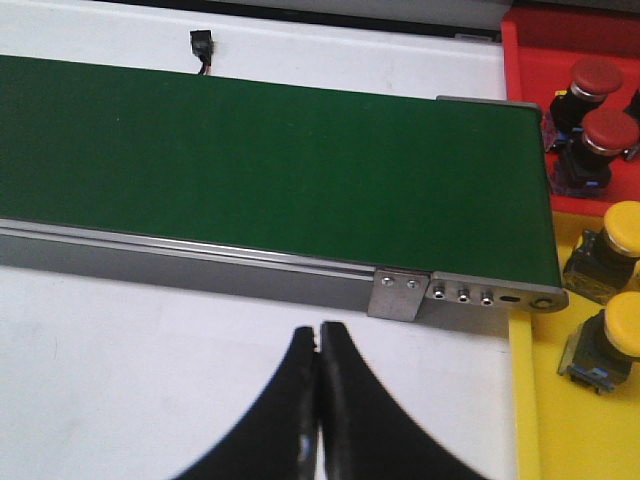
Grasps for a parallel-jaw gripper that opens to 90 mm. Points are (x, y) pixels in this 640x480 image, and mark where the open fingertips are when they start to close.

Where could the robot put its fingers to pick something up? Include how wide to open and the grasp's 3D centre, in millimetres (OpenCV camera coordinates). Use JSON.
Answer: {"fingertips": [[182, 54], [223, 50]], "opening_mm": 41, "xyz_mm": [-116, -179, 506]}

